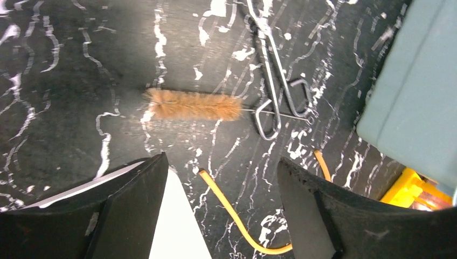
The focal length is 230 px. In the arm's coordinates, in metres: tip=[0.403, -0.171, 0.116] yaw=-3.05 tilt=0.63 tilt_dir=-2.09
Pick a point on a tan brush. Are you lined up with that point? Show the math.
Tan brush: at (194, 106)
Going straight down, the gripper lands at: (184, 116)
Error right in the picture ≈ 0.003 m
Error up in the picture ≈ 0.016 m
Picture right, in the arm's axes = (cos(yaw), sin(yaw)) = (cos(-3.05), sin(-3.05)) = (-0.996, -0.091)
Picture up, in the arm's axes = (-sin(yaw), cos(yaw)) = (0.091, -0.996)
Move = error right × picture right + error up × picture up = 0.003 × (-0.996, -0.091) + 0.016 × (0.091, -0.996) = (-0.002, -0.016) m
New position = tip + move = (0.403, -0.171) + (-0.002, -0.016) = (0.401, -0.187) m
Length of the move = √((-0.002)² + (-0.016)²) = 0.016 m
Lined up (within 0.02 m)? 0.016 < 0.02, so yes
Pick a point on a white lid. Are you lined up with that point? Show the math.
White lid: at (173, 226)
Going straight down, the gripper lands at: (184, 116)
Error right in the picture ≈ -0.022 m
Error up in the picture ≈ -0.129 m
Picture right, in the arm's axes = (cos(yaw), sin(yaw)) = (cos(-3.05), sin(-3.05)) = (-0.996, -0.091)
Picture up, in the arm's axes = (-sin(yaw), cos(yaw)) = (0.091, -0.996)
Move = error right × picture right + error up × picture up = -0.022 × (-0.996, -0.091) + (-0.129) × (0.091, -0.996) = (0.010, 0.130) m
New position = tip + move = (0.403, -0.171) + (0.010, 0.130) = (0.413, -0.041) m
Length of the move = √(0.010² + 0.130²) = 0.130 m
Lined up (within 0.02 m)? 0.130 ≥ 0.02, so no
